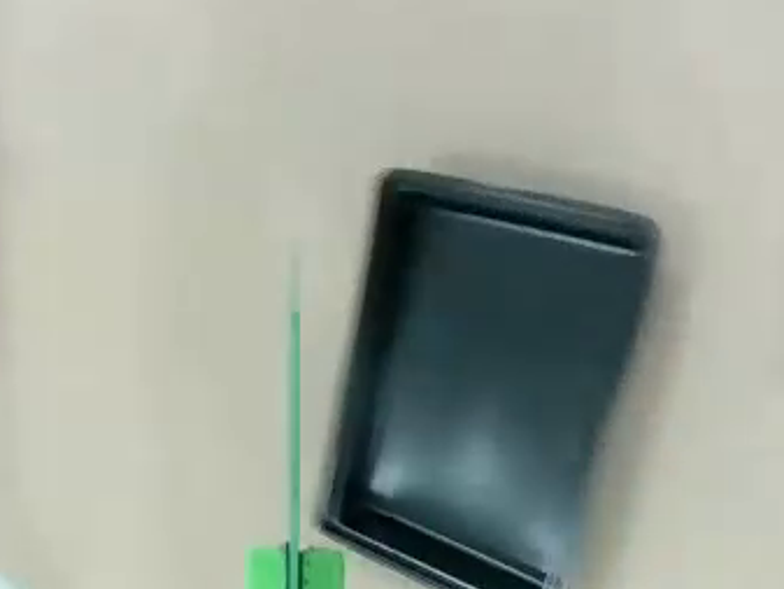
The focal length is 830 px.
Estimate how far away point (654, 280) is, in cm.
34.0
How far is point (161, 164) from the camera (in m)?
0.53
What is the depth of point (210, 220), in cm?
50.5
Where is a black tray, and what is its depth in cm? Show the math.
Location: (501, 308)
Endpoints: (347, 375), (600, 425)
Size in the image = √((600 − 347)² + (425 − 375)²) = 258 px
True size ≈ 12.5 cm
Distance from the camera = focal length × true size / size in the image = 830 × 12.5 / 258 = 40.2 cm
